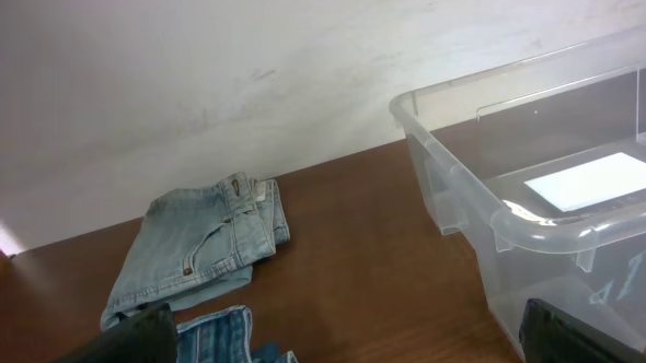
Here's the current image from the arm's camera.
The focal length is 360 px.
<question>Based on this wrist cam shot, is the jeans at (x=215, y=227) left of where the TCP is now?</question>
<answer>yes</answer>
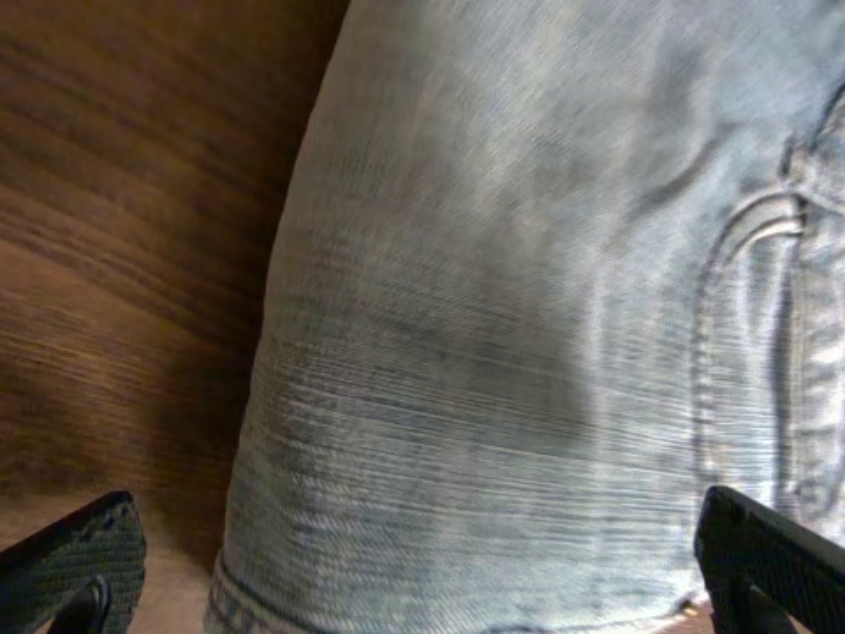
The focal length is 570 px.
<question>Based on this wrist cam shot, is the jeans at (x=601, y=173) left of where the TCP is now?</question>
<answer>no</answer>
